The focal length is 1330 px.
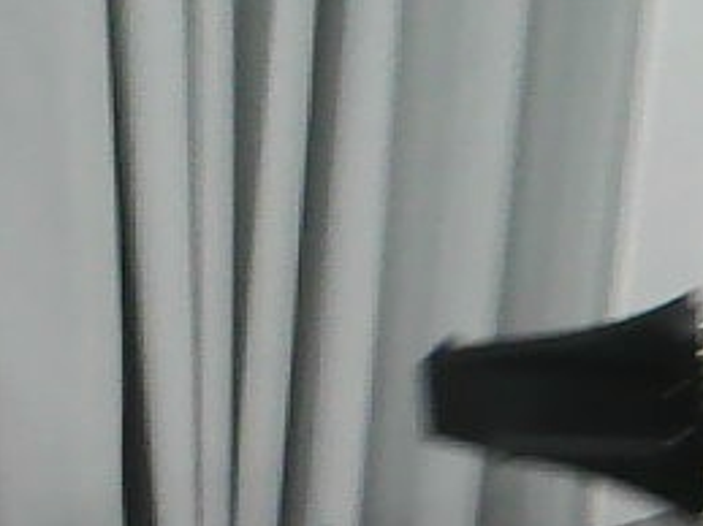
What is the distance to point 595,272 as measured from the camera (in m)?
0.997

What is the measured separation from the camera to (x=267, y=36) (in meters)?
0.745

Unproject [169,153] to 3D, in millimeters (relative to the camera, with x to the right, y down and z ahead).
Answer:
(-97, -59, 709)

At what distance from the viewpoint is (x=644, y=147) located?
0.996 metres

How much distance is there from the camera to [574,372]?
323 millimetres

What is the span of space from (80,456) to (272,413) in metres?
0.133

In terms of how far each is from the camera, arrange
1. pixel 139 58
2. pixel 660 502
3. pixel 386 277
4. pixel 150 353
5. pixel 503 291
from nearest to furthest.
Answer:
pixel 660 502 → pixel 139 58 → pixel 150 353 → pixel 386 277 → pixel 503 291

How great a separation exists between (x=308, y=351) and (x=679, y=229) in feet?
1.158

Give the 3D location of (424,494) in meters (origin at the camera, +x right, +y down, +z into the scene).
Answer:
(0.050, 0.159, 0.920)

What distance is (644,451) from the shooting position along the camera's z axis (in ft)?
1.043

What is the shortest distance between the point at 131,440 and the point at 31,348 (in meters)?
0.097

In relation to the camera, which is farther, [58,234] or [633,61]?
[633,61]

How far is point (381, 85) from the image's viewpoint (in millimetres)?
801

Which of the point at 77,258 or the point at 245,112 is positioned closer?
the point at 77,258

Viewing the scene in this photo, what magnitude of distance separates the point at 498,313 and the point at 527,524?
6.84 inches

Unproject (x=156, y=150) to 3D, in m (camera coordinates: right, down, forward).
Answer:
(-0.104, -0.060, 0.705)

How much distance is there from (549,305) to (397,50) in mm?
254

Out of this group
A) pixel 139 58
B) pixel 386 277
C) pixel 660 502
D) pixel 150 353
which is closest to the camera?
pixel 660 502

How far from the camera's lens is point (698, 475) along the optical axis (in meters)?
0.313

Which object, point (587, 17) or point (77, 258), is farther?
point (587, 17)

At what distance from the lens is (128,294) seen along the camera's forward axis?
738 mm

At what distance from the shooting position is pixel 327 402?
83.4 cm

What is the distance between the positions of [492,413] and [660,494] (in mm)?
43
